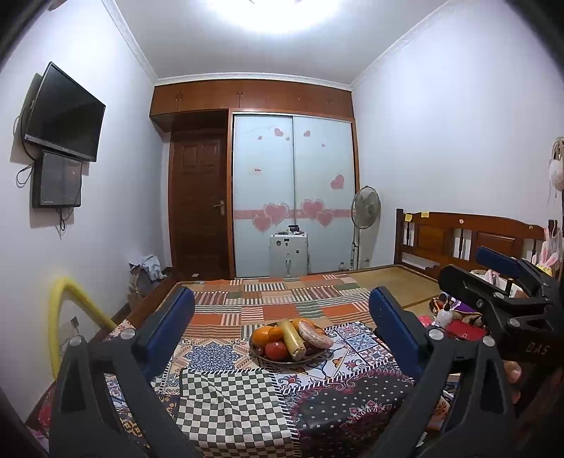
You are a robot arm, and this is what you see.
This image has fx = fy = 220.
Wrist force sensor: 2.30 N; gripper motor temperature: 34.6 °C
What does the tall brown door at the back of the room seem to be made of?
Dark wood
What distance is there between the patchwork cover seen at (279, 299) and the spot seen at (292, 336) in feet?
2.7 ft.
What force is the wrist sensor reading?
The wrist force sensor reads 2.30 N.
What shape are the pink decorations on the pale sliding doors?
Heart shapes
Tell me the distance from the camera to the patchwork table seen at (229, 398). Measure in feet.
1.0 ft.
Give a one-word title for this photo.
Bedroom
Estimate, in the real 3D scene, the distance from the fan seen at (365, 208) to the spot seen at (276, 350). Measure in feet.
6.1 ft.
